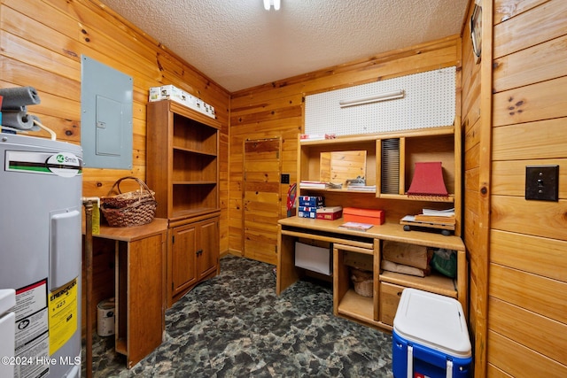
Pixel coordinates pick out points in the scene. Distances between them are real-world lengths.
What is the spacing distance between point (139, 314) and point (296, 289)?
1.49m

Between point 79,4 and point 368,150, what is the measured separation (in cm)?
270

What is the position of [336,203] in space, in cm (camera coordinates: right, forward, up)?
(62, 259, -17)

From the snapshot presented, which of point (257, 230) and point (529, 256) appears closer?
point (529, 256)

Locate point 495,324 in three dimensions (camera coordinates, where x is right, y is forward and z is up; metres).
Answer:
(0.93, 0.97, -0.60)

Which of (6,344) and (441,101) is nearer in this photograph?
(6,344)

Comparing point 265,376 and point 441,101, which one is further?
point 441,101

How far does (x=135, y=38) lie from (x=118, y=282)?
6.94 ft

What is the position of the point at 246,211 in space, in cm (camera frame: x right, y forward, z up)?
(-55, 328, -33)

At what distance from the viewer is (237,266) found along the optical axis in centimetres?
294

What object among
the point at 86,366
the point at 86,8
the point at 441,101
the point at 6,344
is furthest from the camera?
the point at 441,101

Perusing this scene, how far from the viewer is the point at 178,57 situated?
8.14 ft

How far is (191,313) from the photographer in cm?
193

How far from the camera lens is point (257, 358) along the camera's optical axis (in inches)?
58.2

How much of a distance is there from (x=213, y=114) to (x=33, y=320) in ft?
7.41

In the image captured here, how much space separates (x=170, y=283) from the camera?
6.60 feet

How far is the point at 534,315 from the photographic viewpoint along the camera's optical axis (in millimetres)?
859

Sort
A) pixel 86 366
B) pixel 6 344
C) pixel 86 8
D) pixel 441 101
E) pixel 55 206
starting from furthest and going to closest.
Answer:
pixel 441 101 > pixel 86 8 > pixel 86 366 > pixel 55 206 > pixel 6 344

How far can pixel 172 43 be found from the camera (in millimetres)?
2252

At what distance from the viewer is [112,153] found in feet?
6.10

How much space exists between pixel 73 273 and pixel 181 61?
96.8 inches

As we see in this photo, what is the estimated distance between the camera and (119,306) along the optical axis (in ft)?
4.74

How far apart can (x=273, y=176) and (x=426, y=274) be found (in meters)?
2.02
